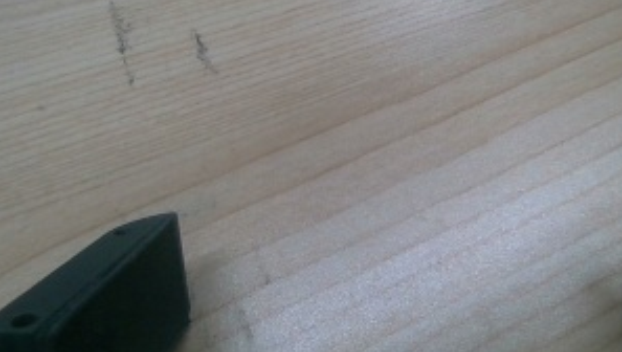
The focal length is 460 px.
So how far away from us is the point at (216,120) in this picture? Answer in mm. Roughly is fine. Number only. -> 127
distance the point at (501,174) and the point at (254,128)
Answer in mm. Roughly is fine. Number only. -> 66
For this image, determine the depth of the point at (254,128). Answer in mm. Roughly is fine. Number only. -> 124
